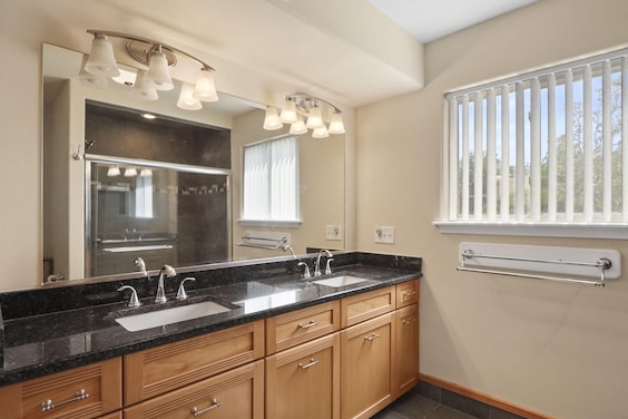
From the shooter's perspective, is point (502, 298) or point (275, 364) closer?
point (275, 364)

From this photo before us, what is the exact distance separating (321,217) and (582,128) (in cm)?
158

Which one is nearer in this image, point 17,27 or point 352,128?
point 17,27

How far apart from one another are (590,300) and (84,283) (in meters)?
2.32

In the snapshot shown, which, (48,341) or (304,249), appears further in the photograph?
(304,249)

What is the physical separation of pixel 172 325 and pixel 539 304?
180cm

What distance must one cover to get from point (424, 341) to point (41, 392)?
201cm

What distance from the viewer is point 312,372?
5.14ft

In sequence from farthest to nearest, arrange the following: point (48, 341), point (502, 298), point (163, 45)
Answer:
1. point (502, 298)
2. point (163, 45)
3. point (48, 341)

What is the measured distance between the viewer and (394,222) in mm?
2393

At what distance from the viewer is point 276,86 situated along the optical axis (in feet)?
7.00

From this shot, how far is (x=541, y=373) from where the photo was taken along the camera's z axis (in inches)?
69.4

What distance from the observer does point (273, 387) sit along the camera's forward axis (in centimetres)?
140

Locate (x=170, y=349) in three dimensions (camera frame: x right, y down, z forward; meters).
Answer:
(-0.47, 0.46, 1.13)

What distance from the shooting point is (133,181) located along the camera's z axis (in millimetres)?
1647

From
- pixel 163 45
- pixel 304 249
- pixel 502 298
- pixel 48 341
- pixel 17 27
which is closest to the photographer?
pixel 48 341

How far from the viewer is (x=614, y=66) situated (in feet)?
5.30

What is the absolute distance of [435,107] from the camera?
2197mm

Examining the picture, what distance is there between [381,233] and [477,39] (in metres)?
1.35

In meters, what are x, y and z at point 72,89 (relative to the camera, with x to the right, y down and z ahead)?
(-0.99, -0.49, 1.48)

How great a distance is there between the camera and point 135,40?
5.11 feet

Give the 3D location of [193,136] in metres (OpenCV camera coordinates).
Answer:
(-0.64, -0.38, 1.86)

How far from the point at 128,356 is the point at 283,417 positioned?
2.42 ft
